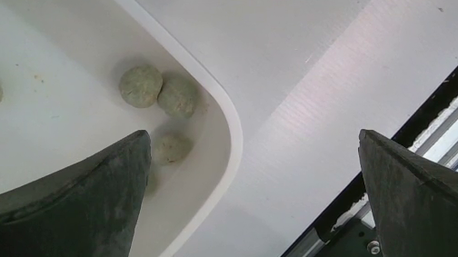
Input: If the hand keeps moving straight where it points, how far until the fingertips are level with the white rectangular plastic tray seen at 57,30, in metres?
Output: 0.126 metres
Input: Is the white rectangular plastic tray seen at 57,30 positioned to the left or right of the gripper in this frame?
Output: left
